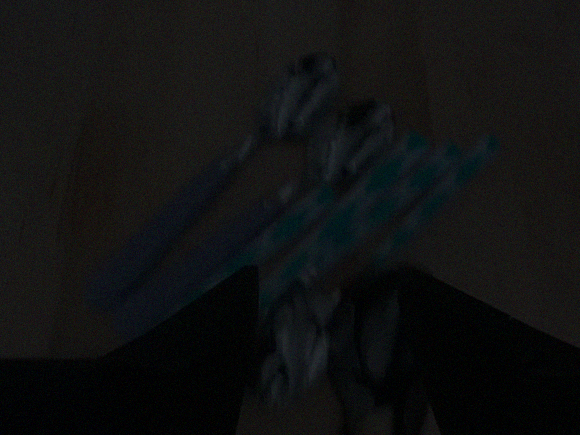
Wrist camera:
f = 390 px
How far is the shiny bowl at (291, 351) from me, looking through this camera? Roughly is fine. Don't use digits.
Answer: sixteen centimetres
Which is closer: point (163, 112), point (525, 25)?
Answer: point (163, 112)
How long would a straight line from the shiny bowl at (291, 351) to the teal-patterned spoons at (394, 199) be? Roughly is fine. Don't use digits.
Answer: nine centimetres
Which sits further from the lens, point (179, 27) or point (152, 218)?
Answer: point (179, 27)
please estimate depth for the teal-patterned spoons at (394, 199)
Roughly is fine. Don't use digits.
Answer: nineteen centimetres
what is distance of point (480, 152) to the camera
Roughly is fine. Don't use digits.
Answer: twenty centimetres
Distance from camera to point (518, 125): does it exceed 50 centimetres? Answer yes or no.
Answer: no
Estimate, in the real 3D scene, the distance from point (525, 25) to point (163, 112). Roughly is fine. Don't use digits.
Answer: twenty-two centimetres
